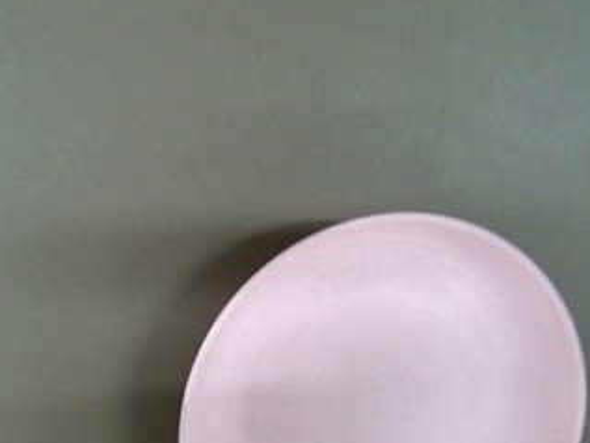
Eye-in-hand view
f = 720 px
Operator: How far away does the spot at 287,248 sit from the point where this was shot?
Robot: 33.9 cm
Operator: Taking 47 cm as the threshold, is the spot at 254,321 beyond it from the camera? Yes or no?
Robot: no
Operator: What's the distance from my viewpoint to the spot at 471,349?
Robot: 36.5 cm
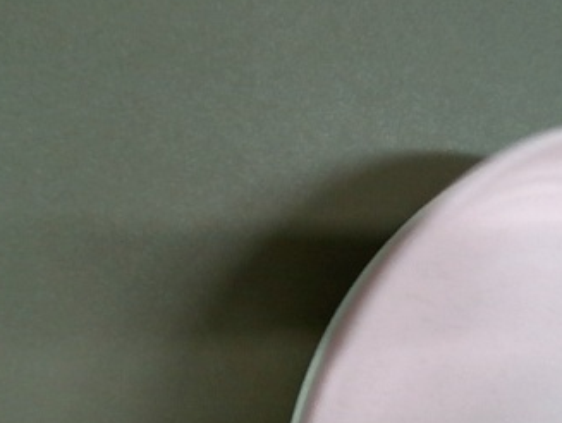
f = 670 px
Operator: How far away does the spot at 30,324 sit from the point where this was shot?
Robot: 16.0 cm
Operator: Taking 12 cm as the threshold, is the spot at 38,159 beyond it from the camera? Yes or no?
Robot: yes
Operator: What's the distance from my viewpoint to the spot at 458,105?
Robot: 20.0 cm
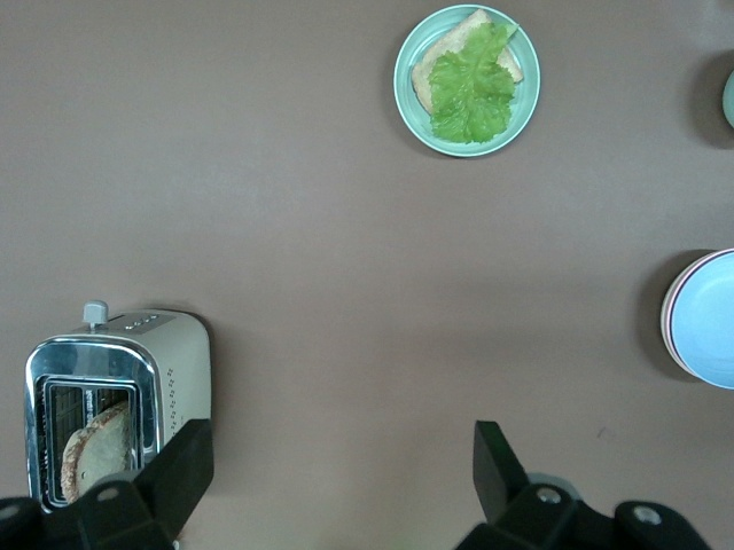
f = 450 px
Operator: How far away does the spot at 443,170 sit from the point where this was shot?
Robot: 63.4 cm
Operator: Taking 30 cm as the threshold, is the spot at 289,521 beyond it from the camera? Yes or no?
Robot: yes
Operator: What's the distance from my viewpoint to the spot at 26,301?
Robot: 65.6 cm
